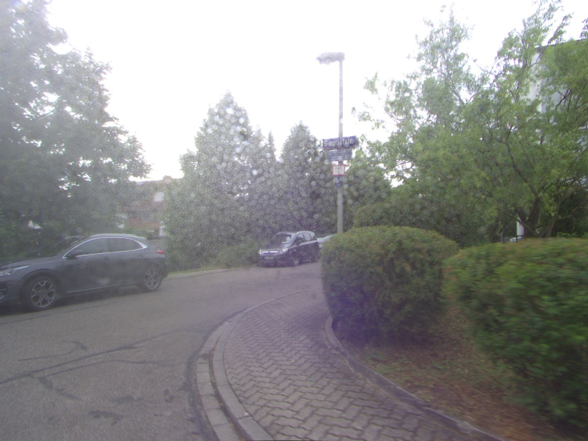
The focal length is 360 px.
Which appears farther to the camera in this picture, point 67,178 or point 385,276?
point 67,178

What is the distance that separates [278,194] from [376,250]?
17361 mm

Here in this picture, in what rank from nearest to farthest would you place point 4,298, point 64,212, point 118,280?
point 4,298, point 118,280, point 64,212

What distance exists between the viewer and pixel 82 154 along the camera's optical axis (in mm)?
10716

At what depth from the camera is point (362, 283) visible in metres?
4.29

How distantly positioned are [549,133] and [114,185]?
12.8 metres

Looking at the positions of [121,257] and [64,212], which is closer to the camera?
[121,257]

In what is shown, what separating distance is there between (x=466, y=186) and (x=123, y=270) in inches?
305

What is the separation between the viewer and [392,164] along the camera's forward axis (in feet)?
26.8

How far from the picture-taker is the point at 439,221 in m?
6.99

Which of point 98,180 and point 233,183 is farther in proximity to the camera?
point 233,183

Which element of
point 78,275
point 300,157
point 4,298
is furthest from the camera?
point 300,157

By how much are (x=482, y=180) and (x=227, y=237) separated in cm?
1550

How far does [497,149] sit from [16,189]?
12.6 meters

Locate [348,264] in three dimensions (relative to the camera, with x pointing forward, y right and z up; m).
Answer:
(4.43, 0.66, -0.52)

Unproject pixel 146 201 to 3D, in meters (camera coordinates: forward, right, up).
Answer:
(13.84, -5.72, 0.70)

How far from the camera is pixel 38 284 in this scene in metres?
6.96

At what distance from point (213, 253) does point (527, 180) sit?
644 inches

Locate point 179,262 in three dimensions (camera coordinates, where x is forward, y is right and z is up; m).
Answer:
(26.20, -8.40, -2.97)

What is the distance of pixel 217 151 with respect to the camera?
68.8 ft

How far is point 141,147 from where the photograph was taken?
13.9 m

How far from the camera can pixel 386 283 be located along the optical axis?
4312 millimetres

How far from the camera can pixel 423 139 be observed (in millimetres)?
8584
